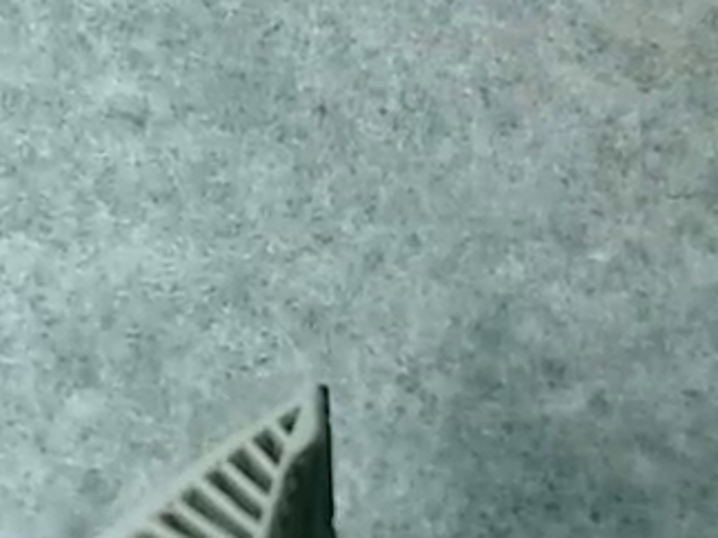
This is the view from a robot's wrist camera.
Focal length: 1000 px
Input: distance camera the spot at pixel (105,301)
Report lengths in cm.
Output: Approx. 18.8 centimeters.
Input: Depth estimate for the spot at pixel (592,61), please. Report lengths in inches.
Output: Approx. 7.5 inches.
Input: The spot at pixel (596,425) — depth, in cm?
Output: Approx. 17.4 centimeters.
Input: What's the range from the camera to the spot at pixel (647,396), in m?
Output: Approx. 0.174 meters.
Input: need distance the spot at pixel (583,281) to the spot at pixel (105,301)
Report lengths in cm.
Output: Approx. 8.7 centimeters.
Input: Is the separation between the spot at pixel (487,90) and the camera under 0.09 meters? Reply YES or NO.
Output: NO.
